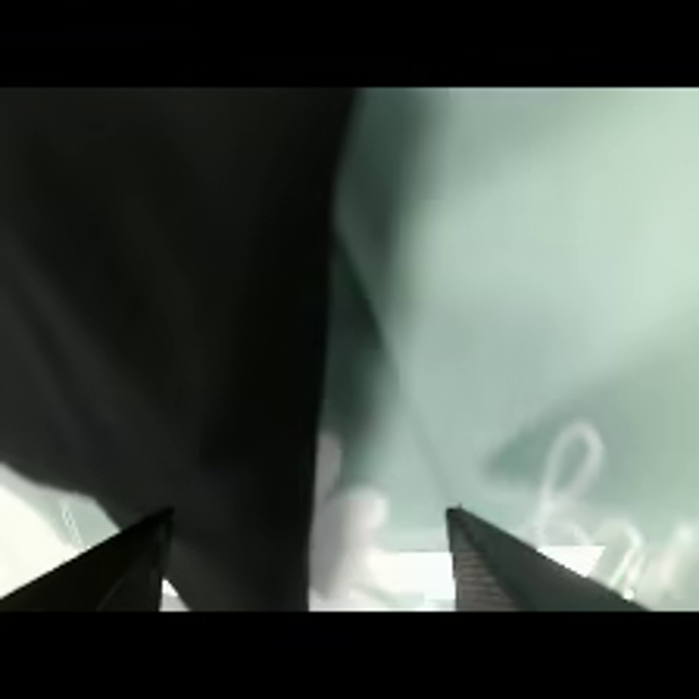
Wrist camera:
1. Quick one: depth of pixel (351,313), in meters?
Estimated at 0.178 meters.
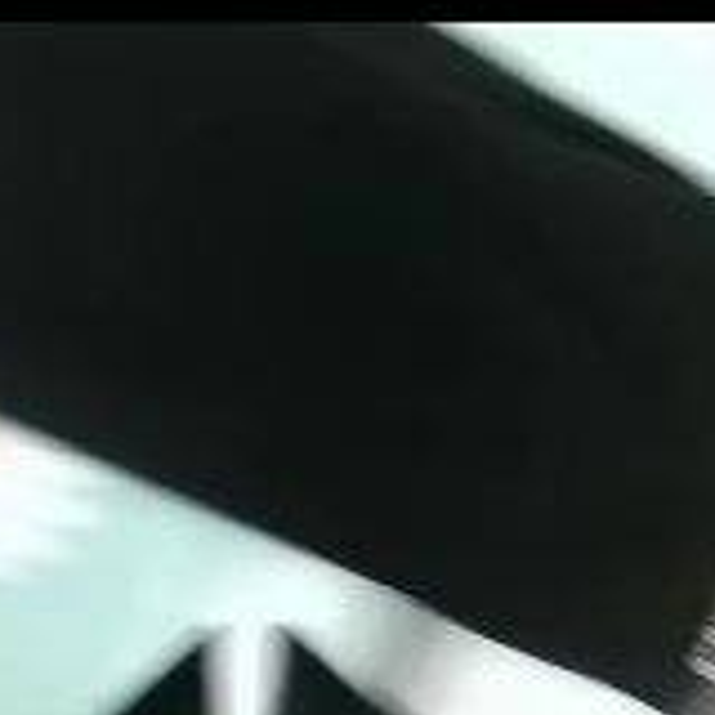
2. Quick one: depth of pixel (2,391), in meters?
Estimated at 0.394 meters.
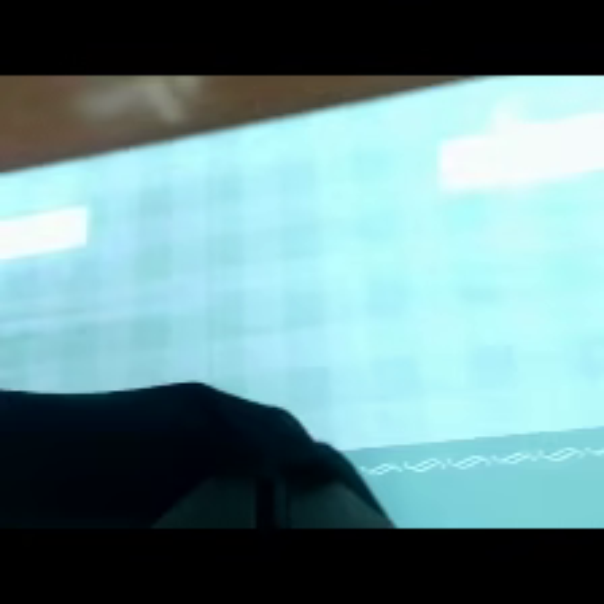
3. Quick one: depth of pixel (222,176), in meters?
Estimated at 0.655 meters.
